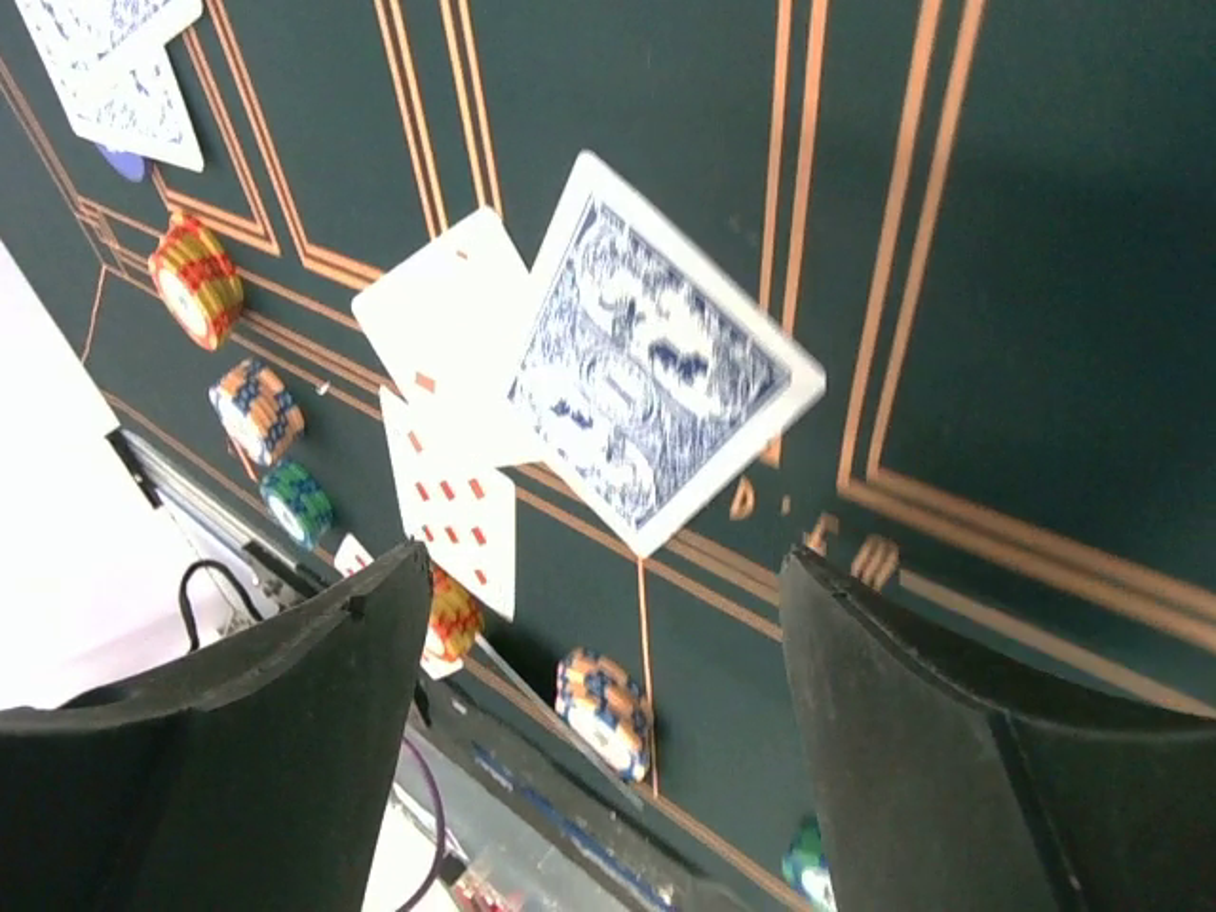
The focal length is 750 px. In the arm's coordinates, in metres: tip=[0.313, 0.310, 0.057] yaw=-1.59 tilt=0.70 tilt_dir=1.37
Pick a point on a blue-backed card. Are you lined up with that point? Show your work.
Blue-backed card: at (656, 380)
Going straight down, the gripper lands at: (702, 468)
Offset right in the picture ≈ -0.013 m
Offset up in the picture ≈ 0.019 m
Picture right, in the arm's axes = (cos(yaw), sin(yaw)) = (cos(-1.59), sin(-1.59)) = (-0.019, -1.000)
Picture up, in the arm's axes = (-sin(yaw), cos(yaw)) = (1.000, -0.019)
Move = offset right · picture right + offset up · picture up = -0.013 · (-0.019, -1.000) + 0.019 · (1.000, -0.019) = (0.019, 0.013) m
Goal = tip + move = (0.313, 0.310) + (0.019, 0.013) = (0.332, 0.323) m
Length of the move = √(0.019² + 0.013²) = 0.023 m
Lined up (within 0.02 m)? 0.023 ≥ 0.02, so no
